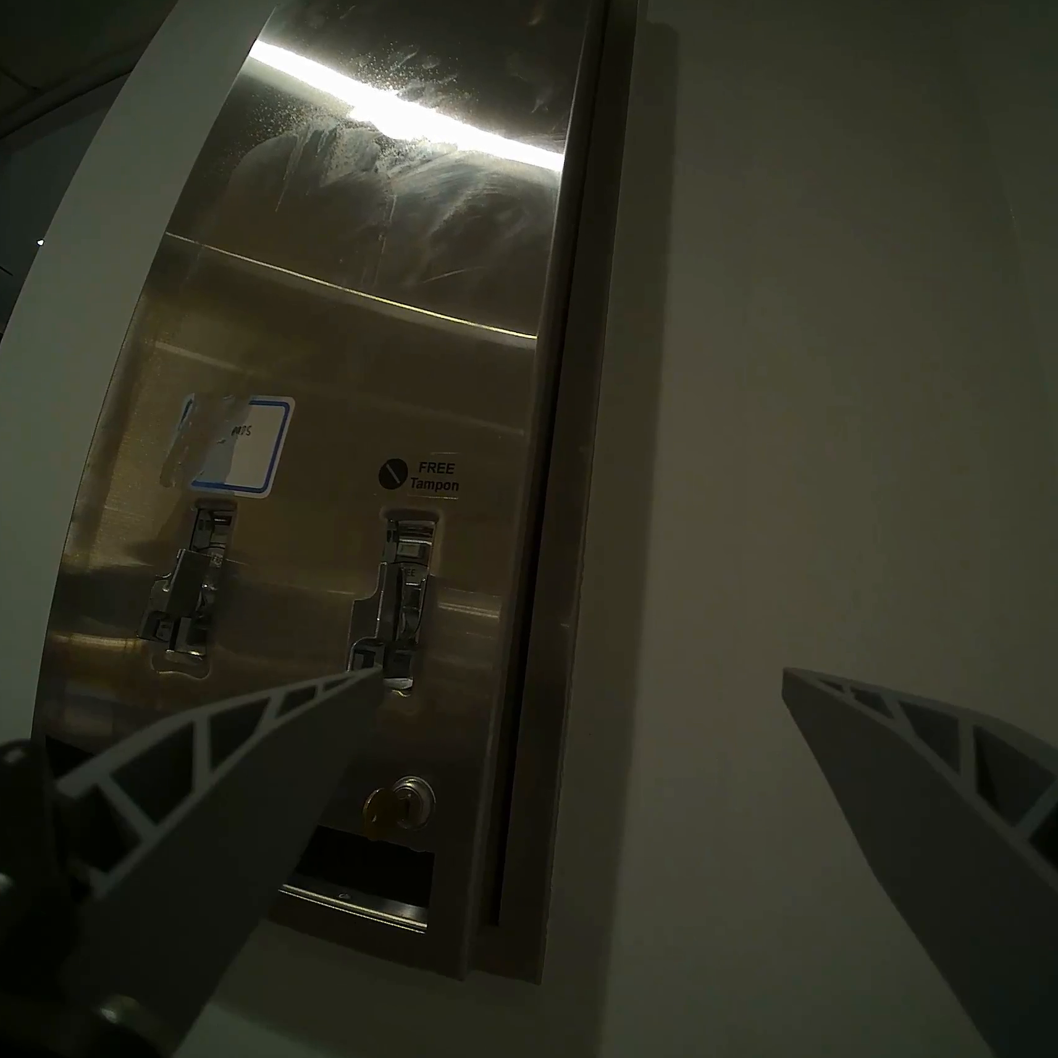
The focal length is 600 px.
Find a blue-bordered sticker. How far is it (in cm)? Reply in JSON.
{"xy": [239, 463], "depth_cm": 32.1}
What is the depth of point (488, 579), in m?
0.276
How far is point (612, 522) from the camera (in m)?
0.324
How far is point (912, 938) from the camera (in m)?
0.235
